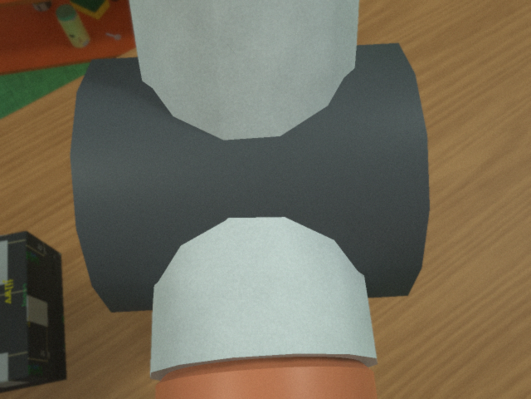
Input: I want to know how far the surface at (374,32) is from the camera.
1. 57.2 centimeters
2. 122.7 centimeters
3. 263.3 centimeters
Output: 1
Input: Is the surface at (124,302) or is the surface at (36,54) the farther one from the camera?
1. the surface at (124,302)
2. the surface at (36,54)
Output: 2
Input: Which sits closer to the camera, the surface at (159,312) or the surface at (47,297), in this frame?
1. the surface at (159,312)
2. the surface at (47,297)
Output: 1
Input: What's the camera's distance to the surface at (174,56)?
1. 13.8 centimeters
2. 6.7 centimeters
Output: 1
